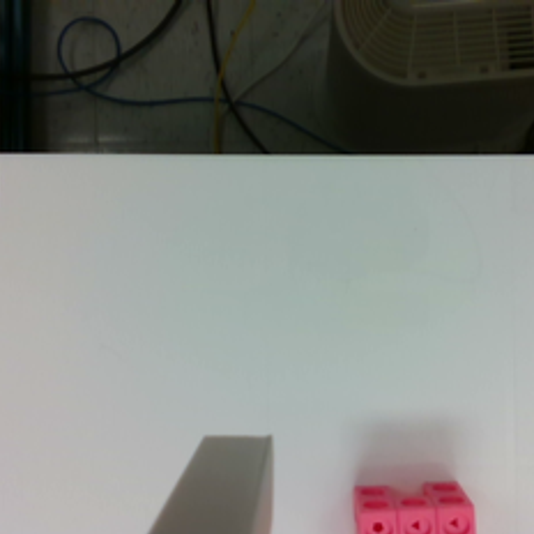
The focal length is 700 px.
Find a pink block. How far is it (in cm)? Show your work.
Location: (376, 521)
Edge pixels: (355, 519), (397, 519)
Size in pixels = 397 - 355 = 42 px
True size ≈ 2.1 cm
Depth = focal length × true size / size in pixels = 700 × 2.1 / 42 = 35.0 cm
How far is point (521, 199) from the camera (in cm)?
39.7
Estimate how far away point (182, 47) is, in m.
1.373
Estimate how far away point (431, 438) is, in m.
0.399
